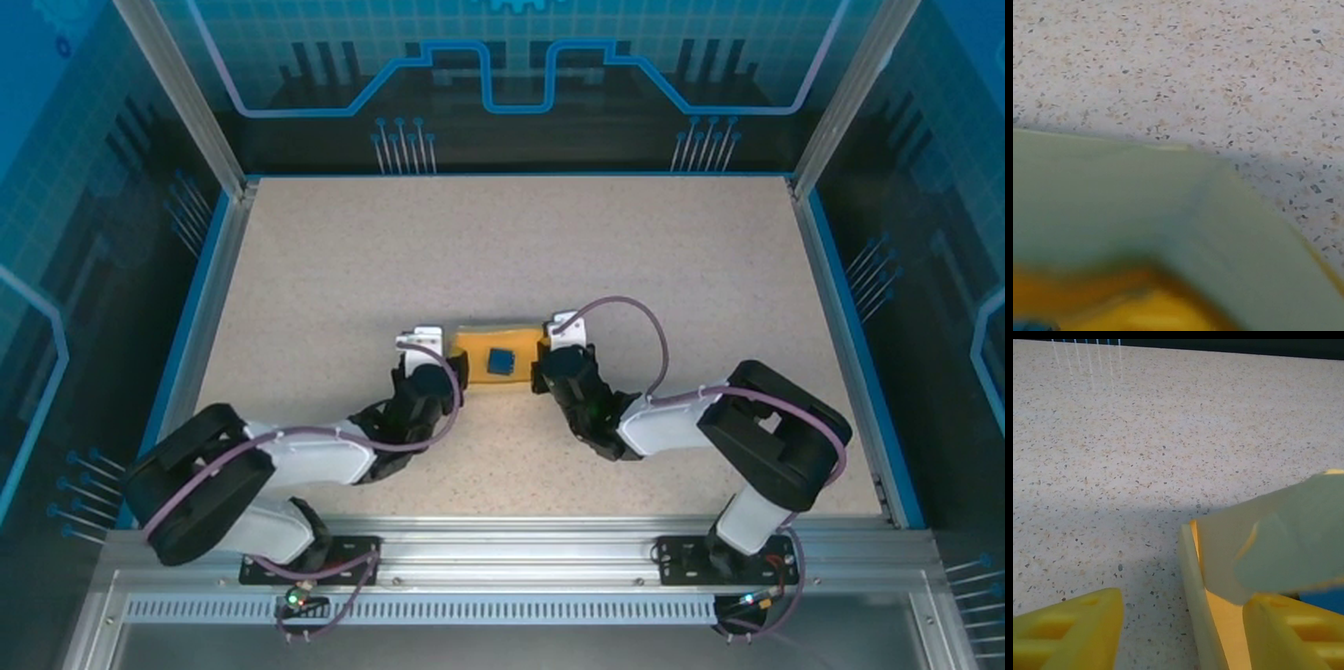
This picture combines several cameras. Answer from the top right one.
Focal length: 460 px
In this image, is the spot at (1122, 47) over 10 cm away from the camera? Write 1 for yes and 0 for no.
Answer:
1
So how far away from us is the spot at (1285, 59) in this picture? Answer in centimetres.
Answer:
24.0 cm.
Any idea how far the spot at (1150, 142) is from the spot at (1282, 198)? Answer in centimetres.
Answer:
6.8 cm.
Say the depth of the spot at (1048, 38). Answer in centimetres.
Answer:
27.6 cm.
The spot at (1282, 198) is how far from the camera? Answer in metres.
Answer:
0.192 m.
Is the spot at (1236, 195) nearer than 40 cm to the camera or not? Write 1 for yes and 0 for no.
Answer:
1
